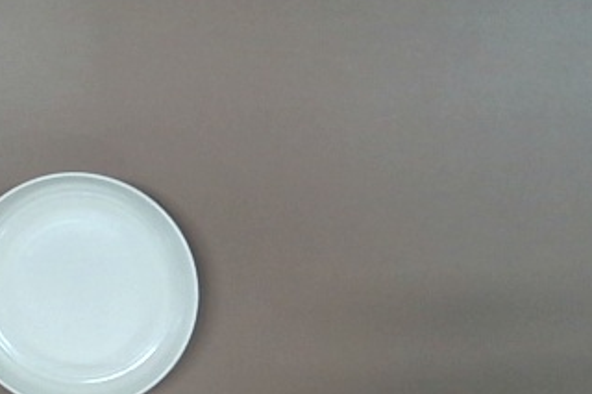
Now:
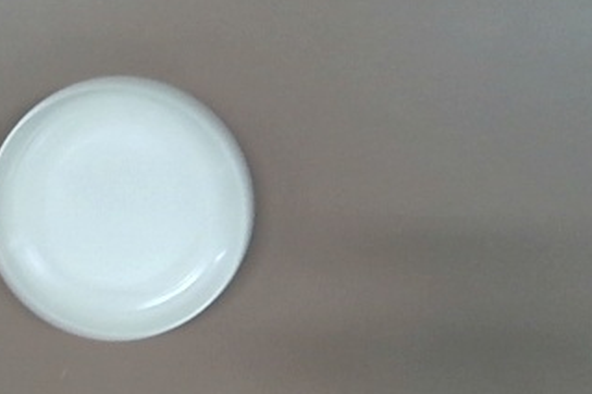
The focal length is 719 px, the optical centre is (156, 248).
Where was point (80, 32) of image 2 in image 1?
[31, 133]
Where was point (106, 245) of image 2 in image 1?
[69, 323]
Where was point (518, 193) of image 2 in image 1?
[447, 246]
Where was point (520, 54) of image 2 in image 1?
[430, 120]
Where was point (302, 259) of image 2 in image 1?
[253, 323]
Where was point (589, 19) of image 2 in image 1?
[487, 85]
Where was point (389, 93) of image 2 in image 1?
[315, 165]
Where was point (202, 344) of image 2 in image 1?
out of view
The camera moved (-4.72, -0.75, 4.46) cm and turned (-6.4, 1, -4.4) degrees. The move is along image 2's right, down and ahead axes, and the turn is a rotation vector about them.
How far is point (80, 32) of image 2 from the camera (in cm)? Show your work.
Same point in image 1: (31, 133)
Lens distortion: small
Corrected for the turn = (31, 133) rotated by (6.4, -1, 4.4) degrees = (27, 38)
Shift in x = 27 - 80 = -53 px
Pixels from centre = 27 - 156 = -129 px
Depth = (focal length * move right - pixels from centre * move ahead) / shift = (719 * (-4.72) - (-129) * 4.46) / (-53) = (-3393.68 - (-575.34)) / (-53) = -2818.34 / (-53) = 53.2 cm
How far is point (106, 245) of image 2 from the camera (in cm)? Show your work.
Same point in image 1: (69, 323)
Lens distortion: small
Corrected for the turn = (69, 323) rotated by (6.4, -1, 4.4) degrees = (54, 235)
Shift in x = 54 - 106 = -52 px
Pixels from centre = 54 - 156 = -102 px
Depth = (focal length * move right - pixels from centre * move ahead) / shift = (719 * (-4.72) - (-102) * 4.46) / (-52) = (-3393.68 - (-454.92)) / (-52) = -2938.76 / (-52) = 56.5 cm
